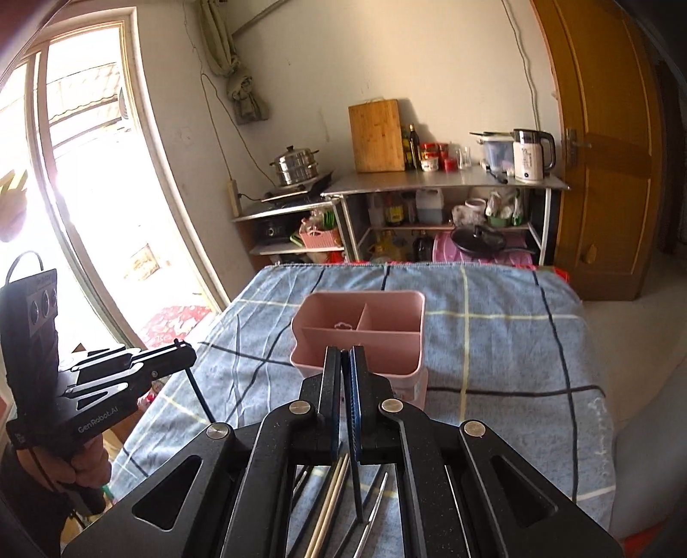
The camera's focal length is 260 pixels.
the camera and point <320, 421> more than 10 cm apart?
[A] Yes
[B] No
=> B
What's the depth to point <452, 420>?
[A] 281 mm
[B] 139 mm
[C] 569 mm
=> A
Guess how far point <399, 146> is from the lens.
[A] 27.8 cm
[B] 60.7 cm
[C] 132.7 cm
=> C
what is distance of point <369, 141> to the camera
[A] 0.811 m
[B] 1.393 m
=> B
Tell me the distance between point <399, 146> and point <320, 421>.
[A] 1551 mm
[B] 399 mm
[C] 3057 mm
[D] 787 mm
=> A
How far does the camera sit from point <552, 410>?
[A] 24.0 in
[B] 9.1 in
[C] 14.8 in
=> B
